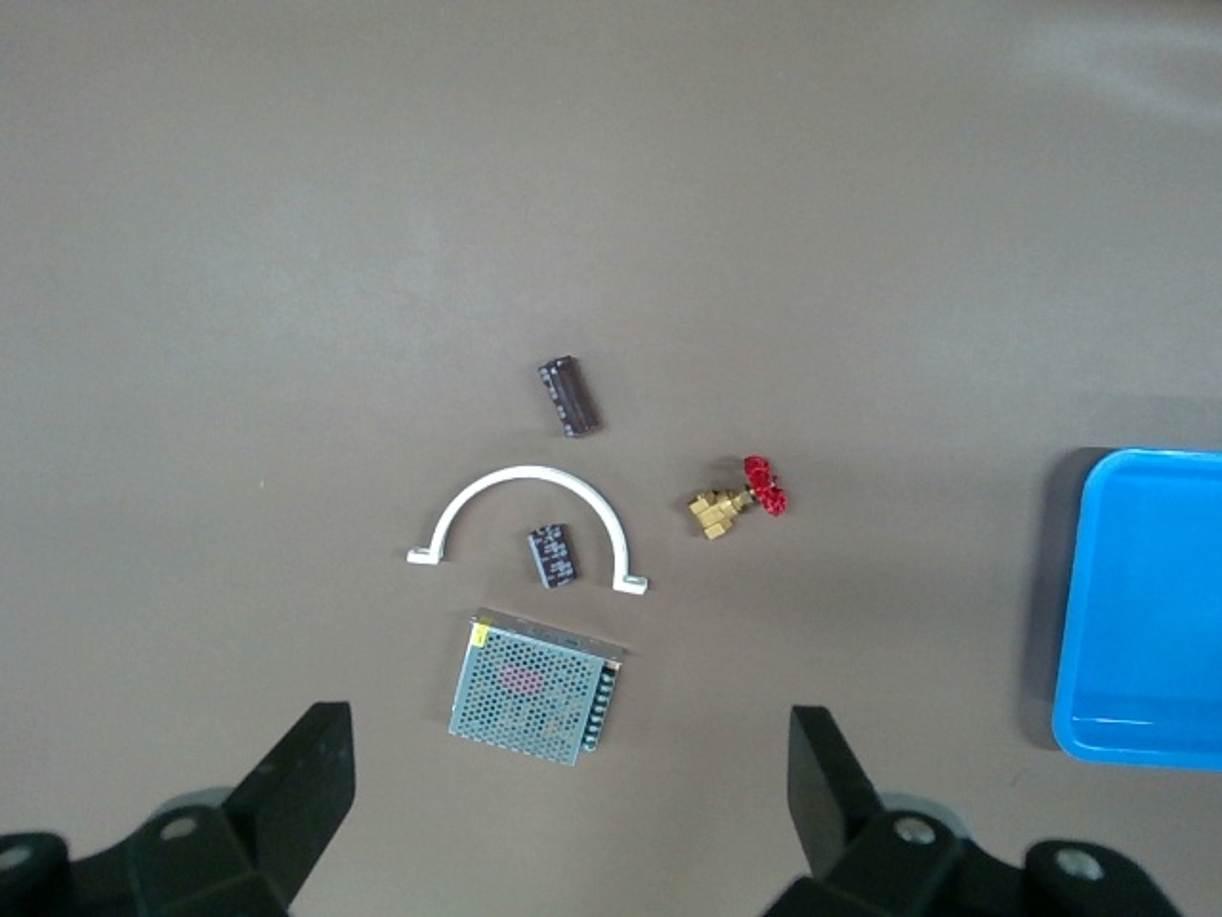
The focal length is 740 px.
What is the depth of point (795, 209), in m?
0.594
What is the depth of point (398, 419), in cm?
62.2
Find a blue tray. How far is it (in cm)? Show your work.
Pixel: (1138, 682)
Edge pixels: (1137, 449), (1137, 763)
Size in pixels = 763 - 449 = 314 px
True size: about 26.2 cm
Depth = focal length * true size / size in pixels = 740 * 26.2 / 314 = 61.7 cm
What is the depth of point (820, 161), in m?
0.590
